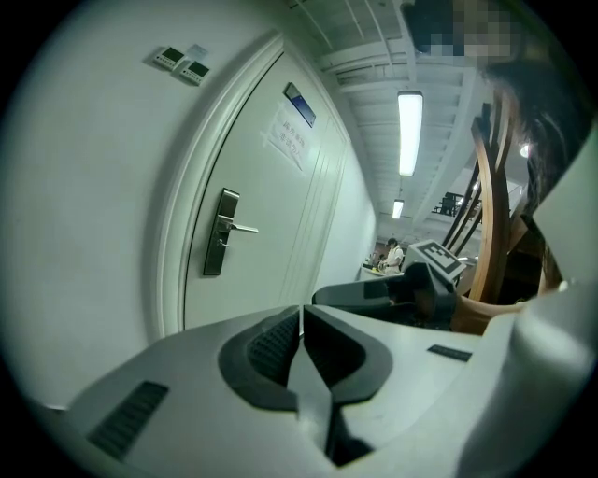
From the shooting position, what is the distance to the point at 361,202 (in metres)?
1.98

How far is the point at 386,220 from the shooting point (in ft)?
12.88

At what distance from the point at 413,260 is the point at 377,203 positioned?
4.04m

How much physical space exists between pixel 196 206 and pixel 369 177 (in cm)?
254.8

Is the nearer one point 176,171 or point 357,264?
point 176,171

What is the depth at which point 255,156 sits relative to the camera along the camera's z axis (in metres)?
0.51

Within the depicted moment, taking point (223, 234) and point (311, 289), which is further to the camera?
point (311, 289)

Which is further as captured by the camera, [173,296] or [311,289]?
[311,289]

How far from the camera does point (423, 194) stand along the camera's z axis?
90.26 inches

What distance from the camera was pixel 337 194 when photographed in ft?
3.77

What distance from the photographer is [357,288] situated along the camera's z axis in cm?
13.4

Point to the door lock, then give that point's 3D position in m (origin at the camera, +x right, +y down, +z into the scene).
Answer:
(220, 246), at (-0.292, 0.028, 0.476)

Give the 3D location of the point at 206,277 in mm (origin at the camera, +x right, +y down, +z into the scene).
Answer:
(-348, 148, 464)

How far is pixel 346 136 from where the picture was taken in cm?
110.1

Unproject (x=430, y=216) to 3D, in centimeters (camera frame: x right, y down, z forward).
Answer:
(355.8, -61.1, 302.4)

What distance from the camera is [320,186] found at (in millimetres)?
954

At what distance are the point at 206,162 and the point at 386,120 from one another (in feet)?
6.03

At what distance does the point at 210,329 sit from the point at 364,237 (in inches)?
119.62
